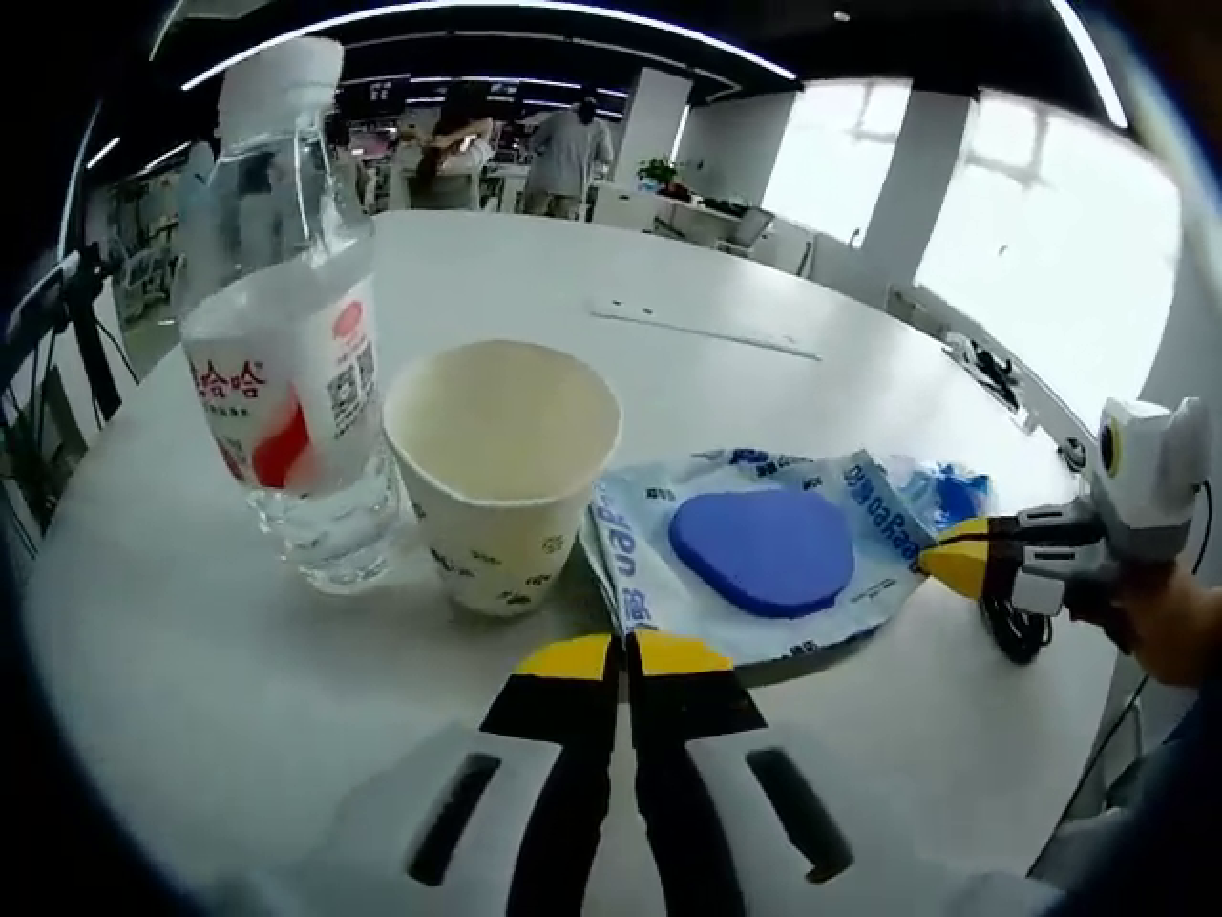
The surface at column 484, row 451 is 5 centimetres above the tabletop.
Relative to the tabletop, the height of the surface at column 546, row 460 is 5 centimetres.
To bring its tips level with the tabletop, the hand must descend 3 centimetres.
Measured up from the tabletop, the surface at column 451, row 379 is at 7 centimetres.
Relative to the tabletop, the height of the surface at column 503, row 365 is 8 centimetres.
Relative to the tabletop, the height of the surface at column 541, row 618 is 0 centimetres.
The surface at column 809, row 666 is 0 centimetres above the tabletop.
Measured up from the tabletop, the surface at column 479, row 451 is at 5 centimetres.
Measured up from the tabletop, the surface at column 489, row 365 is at 8 centimetres.
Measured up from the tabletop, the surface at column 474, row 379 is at 7 centimetres.
